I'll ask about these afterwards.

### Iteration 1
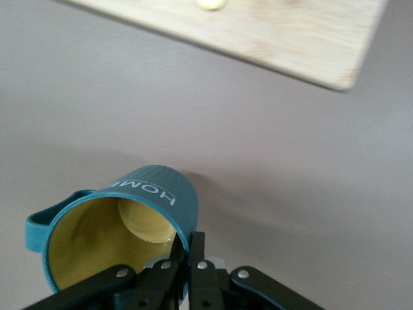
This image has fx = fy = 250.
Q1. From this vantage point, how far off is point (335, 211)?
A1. Approximately 0.283 m.

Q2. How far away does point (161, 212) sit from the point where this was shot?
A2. 0.138 m.


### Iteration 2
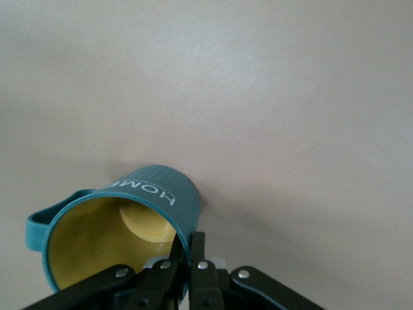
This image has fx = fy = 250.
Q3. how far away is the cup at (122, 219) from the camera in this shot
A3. About 0.218 m from the camera.

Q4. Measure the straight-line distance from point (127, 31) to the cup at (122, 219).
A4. Around 0.167 m.

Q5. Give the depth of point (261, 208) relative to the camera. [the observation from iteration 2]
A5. Around 0.224 m.

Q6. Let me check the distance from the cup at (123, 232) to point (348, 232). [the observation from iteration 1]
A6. It comes to 0.246 m.


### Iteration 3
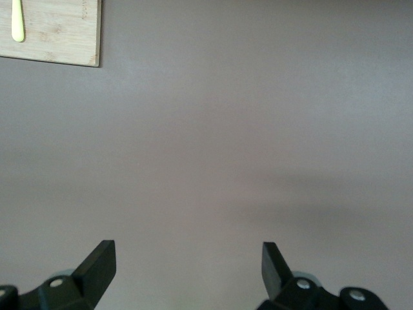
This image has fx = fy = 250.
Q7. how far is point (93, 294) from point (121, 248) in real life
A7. Estimated: 0.538 m.

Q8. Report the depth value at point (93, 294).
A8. 0.121 m, roughly.

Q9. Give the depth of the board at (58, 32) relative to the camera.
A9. Roughly 0.512 m.

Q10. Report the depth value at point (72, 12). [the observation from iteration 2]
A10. Point (72, 12) sits about 0.225 m away.

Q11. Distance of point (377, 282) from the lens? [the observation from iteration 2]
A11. Maybe 0.220 m.

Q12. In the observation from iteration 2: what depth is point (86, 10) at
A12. Around 0.224 m.

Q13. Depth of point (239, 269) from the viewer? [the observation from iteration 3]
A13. It's about 0.611 m away.

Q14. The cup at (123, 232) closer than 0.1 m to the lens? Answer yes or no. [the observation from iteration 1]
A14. No

